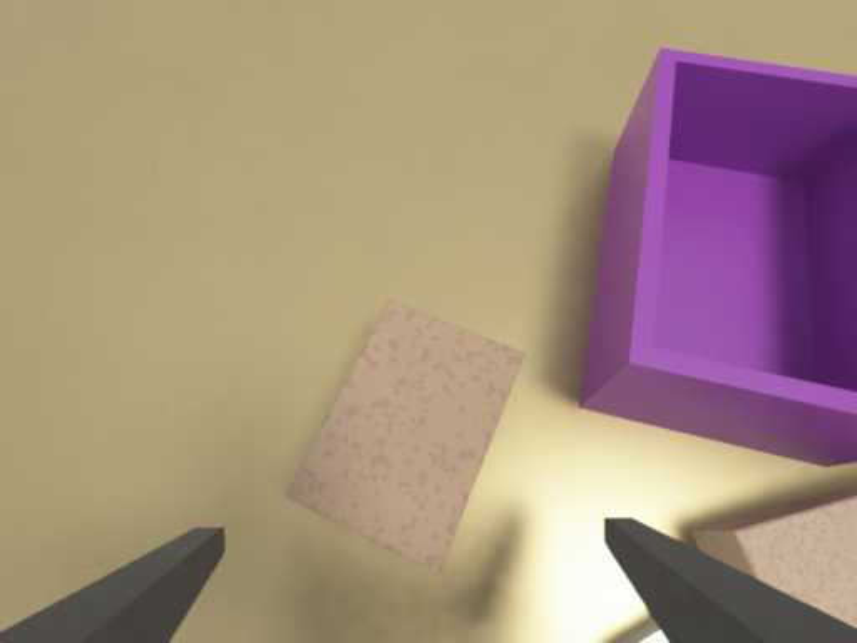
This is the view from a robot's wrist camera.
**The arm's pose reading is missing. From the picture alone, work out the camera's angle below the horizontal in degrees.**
about 66 deg

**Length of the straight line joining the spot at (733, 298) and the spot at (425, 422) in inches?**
about 6 inches

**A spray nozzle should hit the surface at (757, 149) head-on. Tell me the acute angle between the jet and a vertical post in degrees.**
about 90 deg

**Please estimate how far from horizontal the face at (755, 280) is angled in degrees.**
about 0 deg

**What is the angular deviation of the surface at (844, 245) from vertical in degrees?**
about 0 deg

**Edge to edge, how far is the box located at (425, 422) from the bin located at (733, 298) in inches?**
about 1 inch

